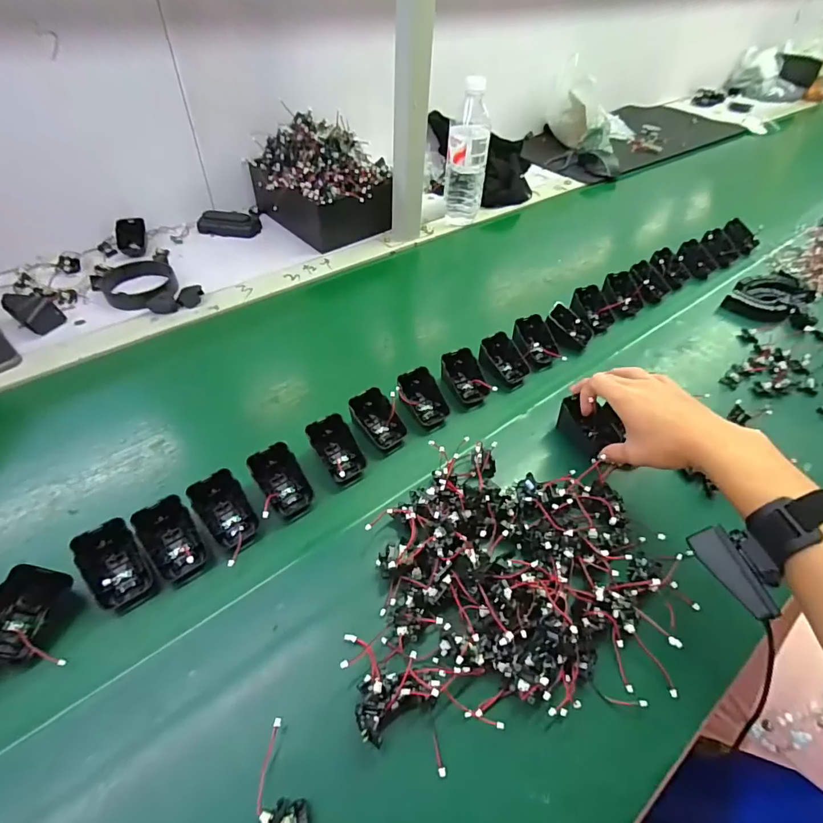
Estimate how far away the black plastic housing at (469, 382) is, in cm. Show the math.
Edges: (450, 352), (479, 405)
Actual size ≈ 7.5 cm
Size in the image = √((479 − 450)² + (405 − 352)²) = 60 px
Focal length ≈ 460 px
Distance = focal length × actual size ÷ size in the image = 460 × 7.5 ÷ 60 = 57.5 cm
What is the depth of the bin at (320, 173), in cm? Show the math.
Edges: (250, 174), (391, 174)
Actual size ≈ 24.8 cm
Size in the image = 391 − 250 = 141 px
Distance = focal length × actual size ÷ size in the image = 460 × 24.8 ÷ 141 = 80.9 cm
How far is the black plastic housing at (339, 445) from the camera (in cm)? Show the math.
Edges: (321, 419), (353, 482)
Actual size ≈ 7.5 cm
Size in the image = √((353 − 321)² + (482 − 419)²) = 71 px
Distance = focal length × actual size ÷ size in the image = 460 × 7.5 ÷ 71 = 48.6 cm
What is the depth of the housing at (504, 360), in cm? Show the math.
Edges: (487, 337), (518, 387)
Actual size ≈ 7.6 cm
Size in the image = √((518 − 487)² + (387 − 337)²) = 59 px
Distance = focal length × actual size ÷ size in the image = 460 × 7.6 ÷ 59 = 59.3 cm
